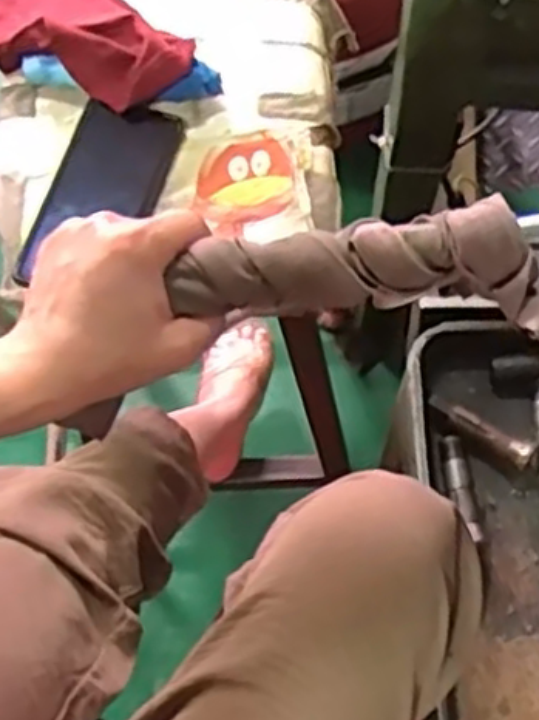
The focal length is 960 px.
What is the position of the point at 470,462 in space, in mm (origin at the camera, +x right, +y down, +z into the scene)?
(134, 69, 629)

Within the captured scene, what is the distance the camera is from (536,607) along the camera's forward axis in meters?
0.60

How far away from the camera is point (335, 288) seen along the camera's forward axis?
1.436ft

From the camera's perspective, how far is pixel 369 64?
1.38 meters

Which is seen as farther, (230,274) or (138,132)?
(138,132)

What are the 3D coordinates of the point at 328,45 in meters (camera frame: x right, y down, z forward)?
(0.049, -0.256, 0.800)

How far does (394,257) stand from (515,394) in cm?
25.2

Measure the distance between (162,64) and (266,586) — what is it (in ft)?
1.39

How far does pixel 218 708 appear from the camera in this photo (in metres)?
0.45

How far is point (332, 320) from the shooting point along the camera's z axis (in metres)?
1.43

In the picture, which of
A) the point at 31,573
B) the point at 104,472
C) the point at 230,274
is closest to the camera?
the point at 230,274

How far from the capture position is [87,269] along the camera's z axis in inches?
16.88

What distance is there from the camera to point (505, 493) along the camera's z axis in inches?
24.73

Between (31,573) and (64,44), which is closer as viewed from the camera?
(31,573)

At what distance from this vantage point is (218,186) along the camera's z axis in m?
0.73

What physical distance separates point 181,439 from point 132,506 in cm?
18.6

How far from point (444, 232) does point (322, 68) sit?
370mm

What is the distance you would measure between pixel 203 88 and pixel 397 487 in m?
0.38

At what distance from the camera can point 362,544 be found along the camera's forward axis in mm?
490

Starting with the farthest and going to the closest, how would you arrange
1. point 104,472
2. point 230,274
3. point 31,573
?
point 104,472, point 31,573, point 230,274

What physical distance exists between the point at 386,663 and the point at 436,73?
582 mm

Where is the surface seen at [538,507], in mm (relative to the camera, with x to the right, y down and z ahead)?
(179, 98, 622)
